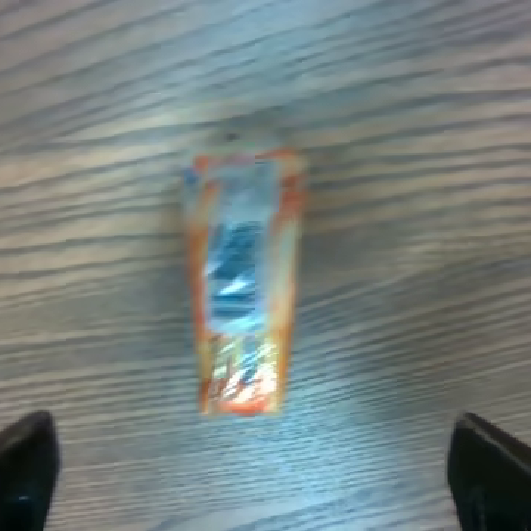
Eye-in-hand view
**Straight-line distance, gripper fingertips to the small orange packet (inches)? Number only.**
2.3

